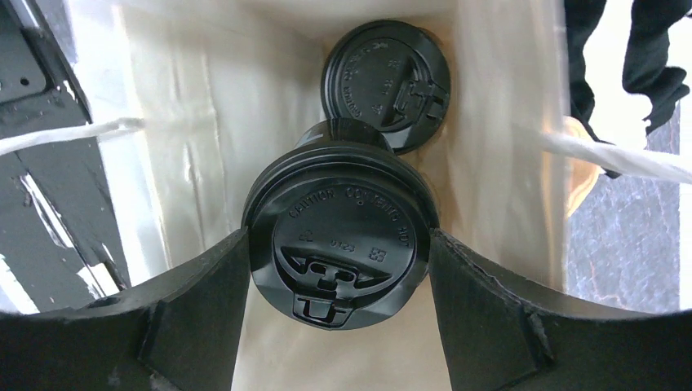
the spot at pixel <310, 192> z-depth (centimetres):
13.5
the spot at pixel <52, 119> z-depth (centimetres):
29.7
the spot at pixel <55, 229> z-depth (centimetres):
31.5
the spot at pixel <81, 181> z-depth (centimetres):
31.4
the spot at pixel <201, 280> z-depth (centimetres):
9.2
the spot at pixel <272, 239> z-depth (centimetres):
14.2
